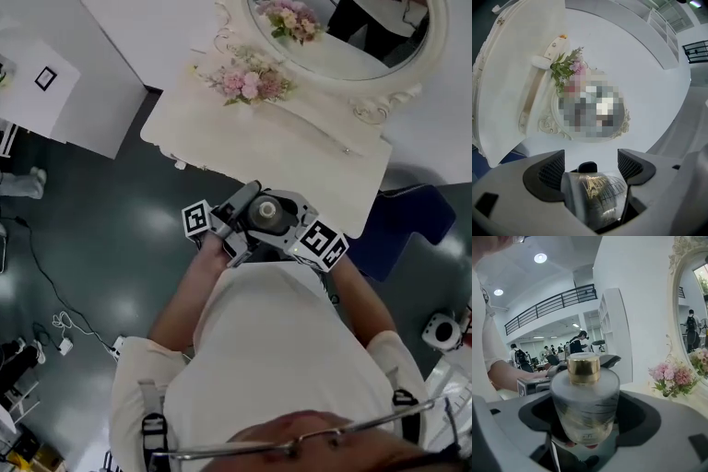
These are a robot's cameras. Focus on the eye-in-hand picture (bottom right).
Would you say the surface at (645, 328) sits under 100 centimeters away from the camera?
A) Yes B) No

A

Figure out whether the surface at (612, 409) or the surface at (525, 306) is nearer the camera.
A) the surface at (612, 409) B) the surface at (525, 306)

A

How far is the bottle located at (584, 402) from the surface at (639, 315)?
A) 87.4 centimeters B) 28.2 centimeters C) 49.6 centimeters D) 16.0 centimeters

A

The bottle located at (584, 402) is how far from the camera?
A) 1.7 centimeters B) 6.4 centimeters C) 3.3 centimeters

B

